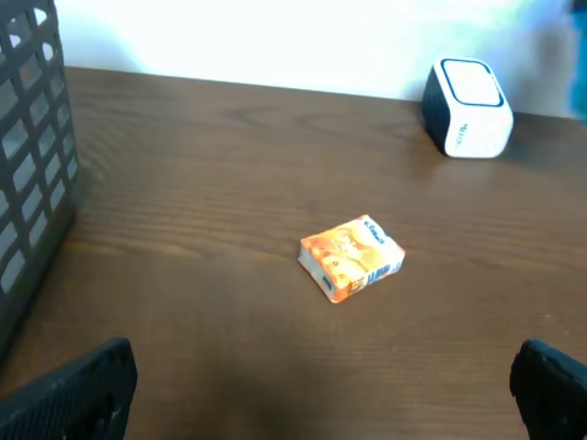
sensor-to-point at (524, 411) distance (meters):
0.088
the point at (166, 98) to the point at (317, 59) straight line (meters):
0.208
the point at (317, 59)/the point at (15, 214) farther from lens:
point at (317, 59)
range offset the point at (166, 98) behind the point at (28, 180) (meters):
0.261
